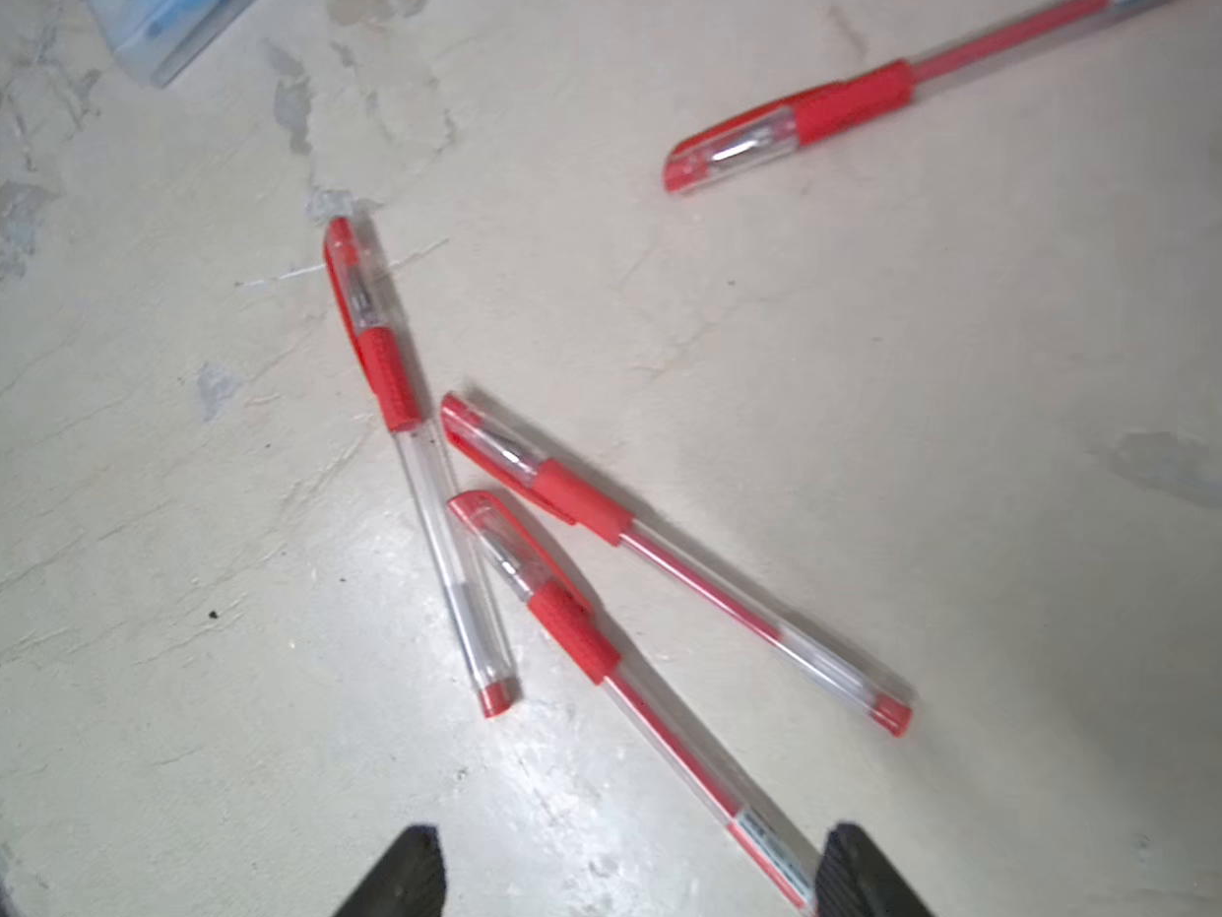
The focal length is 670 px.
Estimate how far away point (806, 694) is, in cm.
17.7
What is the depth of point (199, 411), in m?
0.227
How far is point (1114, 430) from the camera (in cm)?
16.2
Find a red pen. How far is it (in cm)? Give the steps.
Pixel: (507, 450)
Edge pixels: (441, 410), (909, 722)
Span in the image = √((909 − 441)² + (722 − 410)²) = 562 px
Real span ≈ 15.0 cm
Distance = focal length × real span ÷ span in the image = 670 × 15.0 ÷ 562 = 17.9 cm
